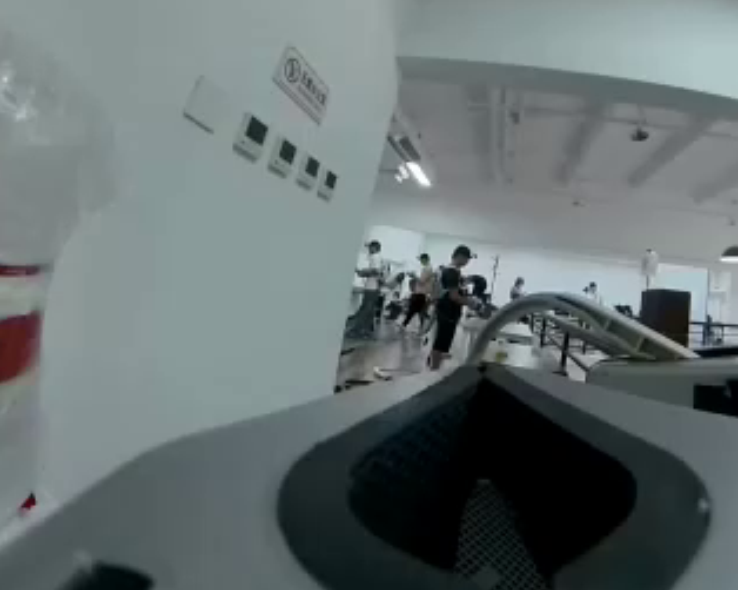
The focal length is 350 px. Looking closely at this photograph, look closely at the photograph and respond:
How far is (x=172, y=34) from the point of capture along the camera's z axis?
0.493 meters

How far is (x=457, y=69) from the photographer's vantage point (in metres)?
1.304

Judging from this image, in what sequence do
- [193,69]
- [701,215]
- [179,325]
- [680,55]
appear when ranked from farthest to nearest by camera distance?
[701,215], [680,55], [179,325], [193,69]

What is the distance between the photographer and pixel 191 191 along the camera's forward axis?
67.5 centimetres

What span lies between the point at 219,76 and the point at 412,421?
768mm

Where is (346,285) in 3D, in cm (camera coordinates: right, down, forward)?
(-9.1, -3.7, 148.6)

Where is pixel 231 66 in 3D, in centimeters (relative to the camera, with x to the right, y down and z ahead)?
(-30.9, -44.1, 64.0)

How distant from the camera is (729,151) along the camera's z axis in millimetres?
2315

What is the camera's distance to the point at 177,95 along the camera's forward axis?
22.09 inches

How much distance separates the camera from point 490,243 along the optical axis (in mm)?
4592

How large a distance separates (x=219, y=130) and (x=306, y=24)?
399 millimetres

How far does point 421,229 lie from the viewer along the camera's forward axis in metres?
4.952

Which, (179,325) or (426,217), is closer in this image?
(179,325)

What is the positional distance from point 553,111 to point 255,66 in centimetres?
341.6

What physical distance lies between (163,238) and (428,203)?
4.577 metres

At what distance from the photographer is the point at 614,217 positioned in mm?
3984

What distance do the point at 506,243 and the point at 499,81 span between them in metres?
3.477

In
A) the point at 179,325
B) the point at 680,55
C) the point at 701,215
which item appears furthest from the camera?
the point at 701,215

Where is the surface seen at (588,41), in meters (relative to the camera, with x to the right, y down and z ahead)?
(0.881, -1.044, 1.022)

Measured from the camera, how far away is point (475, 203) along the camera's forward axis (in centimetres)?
466.8

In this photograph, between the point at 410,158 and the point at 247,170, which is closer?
the point at 247,170

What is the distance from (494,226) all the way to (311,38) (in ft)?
13.813
